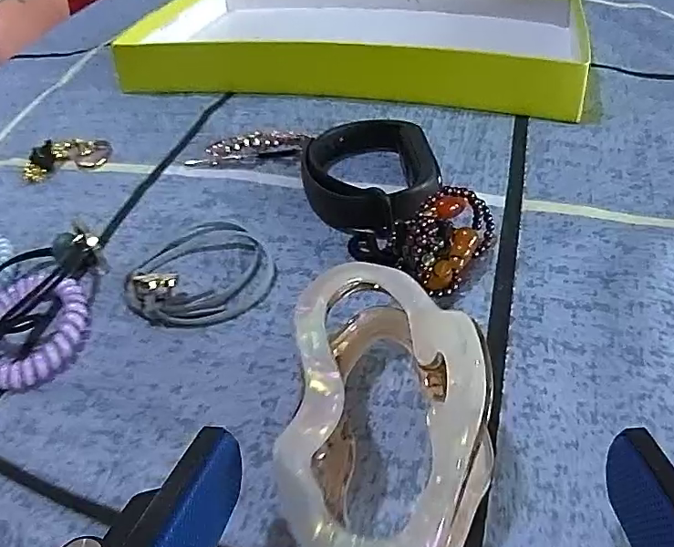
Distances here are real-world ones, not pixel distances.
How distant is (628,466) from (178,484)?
83mm

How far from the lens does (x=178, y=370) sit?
0.174m

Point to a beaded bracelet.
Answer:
(453, 244)

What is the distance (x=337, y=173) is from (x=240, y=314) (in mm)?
83

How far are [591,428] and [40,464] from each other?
166mm

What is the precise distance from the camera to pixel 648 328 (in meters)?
0.165

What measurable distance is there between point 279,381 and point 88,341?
0.074 meters

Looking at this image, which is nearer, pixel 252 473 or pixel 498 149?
pixel 252 473

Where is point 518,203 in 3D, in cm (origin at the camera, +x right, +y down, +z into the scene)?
(7.2, -2.8, 21.6)

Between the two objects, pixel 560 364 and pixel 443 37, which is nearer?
pixel 560 364

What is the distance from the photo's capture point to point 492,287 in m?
0.186

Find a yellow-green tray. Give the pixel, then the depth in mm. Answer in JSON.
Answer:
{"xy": [333, 71], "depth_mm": 278}

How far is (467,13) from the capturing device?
369mm

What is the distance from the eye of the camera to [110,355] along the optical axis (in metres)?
0.180

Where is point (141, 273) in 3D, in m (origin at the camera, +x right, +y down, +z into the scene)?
(-0.071, 0.000, 0.195)

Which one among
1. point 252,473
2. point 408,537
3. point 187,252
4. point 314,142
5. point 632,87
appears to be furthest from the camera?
point 632,87

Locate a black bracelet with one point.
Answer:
(371, 173)

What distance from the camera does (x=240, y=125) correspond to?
279 millimetres

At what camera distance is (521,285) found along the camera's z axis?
18.5 centimetres

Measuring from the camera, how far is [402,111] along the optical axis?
0.275 metres
